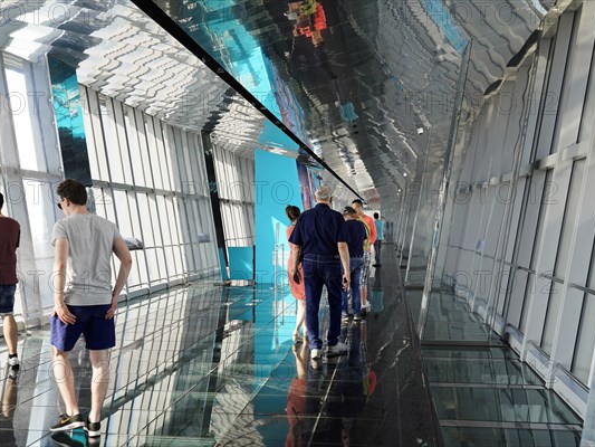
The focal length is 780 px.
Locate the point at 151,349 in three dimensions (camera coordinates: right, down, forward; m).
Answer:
(-1.67, 1.43, 8.85)

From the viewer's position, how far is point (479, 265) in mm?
11412

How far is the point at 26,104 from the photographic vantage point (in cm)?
1255

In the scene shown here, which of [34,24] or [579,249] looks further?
[34,24]

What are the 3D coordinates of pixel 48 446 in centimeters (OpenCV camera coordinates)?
(-156, 139, 485)

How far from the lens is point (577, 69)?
6.79m

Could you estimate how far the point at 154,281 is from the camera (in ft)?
66.6

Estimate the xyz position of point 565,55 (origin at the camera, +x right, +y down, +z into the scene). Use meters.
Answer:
(2.72, -1.70, 7.91)

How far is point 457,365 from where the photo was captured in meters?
7.14

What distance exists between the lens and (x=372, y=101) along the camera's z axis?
13073mm

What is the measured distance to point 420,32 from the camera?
8.36 metres

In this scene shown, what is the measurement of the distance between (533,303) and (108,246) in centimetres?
396

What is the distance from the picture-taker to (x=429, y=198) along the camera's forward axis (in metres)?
18.9

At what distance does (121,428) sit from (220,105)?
10522 millimetres

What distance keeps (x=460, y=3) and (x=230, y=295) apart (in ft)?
33.5

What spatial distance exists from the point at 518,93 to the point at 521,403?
6216 millimetres

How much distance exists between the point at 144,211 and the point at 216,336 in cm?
1127

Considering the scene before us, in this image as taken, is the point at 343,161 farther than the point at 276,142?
Yes

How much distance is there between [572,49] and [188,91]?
7.64 meters

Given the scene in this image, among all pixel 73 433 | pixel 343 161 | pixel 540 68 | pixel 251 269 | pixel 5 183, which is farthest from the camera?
pixel 343 161

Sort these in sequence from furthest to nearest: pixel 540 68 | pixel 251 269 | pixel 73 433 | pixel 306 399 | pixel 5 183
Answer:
pixel 251 269, pixel 5 183, pixel 540 68, pixel 306 399, pixel 73 433

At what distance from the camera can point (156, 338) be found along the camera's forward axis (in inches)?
388
